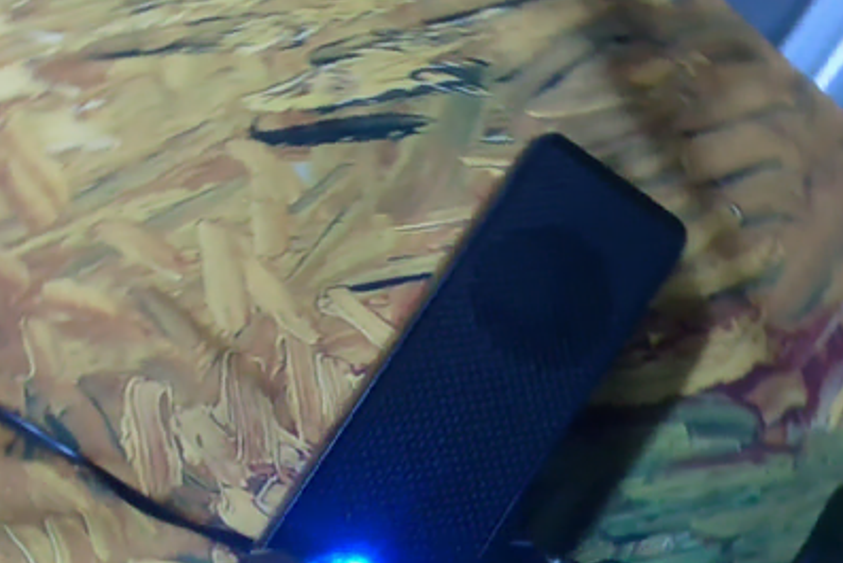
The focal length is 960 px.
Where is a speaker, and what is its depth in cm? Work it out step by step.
Position in the image: (491, 370)
Edges: (402, 333), (559, 439)
Size in pixels = √((559 - 402)² + (439 - 333)²) = 189 px
Actual size ≈ 5.7 cm
Depth = focal length · actual size / size in pixels = 960 · 5.7 / 189 = 29.0 cm
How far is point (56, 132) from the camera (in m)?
0.33
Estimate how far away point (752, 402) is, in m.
0.34
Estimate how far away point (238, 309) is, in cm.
33.1
